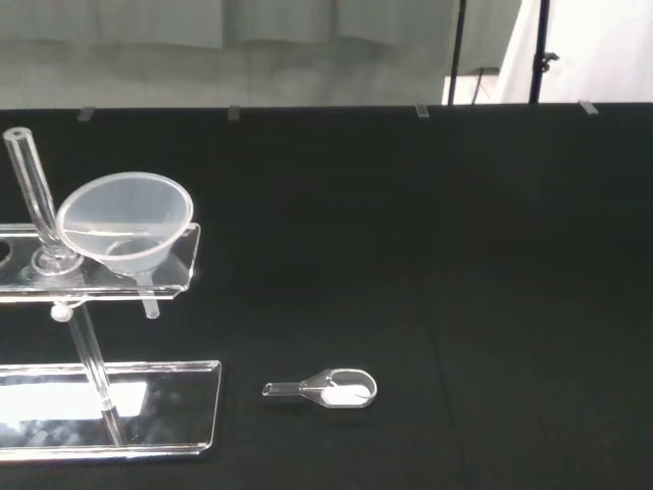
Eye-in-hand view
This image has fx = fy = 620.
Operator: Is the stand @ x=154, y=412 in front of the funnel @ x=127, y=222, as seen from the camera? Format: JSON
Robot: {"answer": false}
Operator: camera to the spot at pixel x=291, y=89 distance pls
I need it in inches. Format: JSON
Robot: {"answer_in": 47.8}
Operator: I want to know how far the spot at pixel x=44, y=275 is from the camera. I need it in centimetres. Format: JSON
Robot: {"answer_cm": 44.5}
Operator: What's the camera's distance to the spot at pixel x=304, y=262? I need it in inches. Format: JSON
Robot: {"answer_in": 29.0}
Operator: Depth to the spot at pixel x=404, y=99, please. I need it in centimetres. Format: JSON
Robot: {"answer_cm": 124.6}
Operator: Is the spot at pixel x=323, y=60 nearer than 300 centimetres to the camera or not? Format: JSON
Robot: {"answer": true}
